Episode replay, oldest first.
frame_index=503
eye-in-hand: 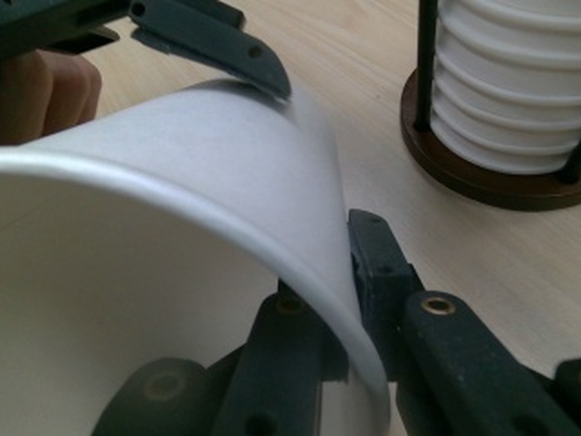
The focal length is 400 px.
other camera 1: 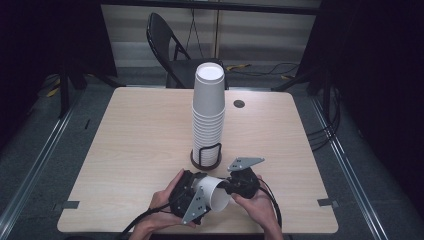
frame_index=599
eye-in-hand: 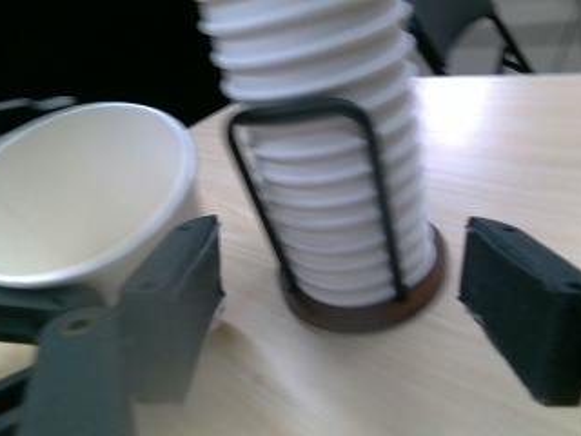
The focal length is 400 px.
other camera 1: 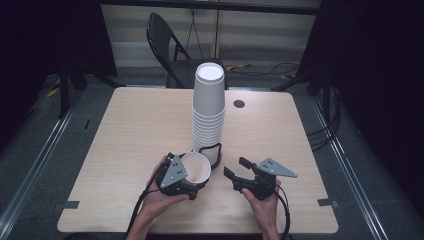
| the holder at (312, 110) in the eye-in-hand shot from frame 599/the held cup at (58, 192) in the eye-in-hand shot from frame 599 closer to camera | the holder |
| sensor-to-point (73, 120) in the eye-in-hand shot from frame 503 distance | 6.0 inches |
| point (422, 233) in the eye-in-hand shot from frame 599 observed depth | 8.2 inches |
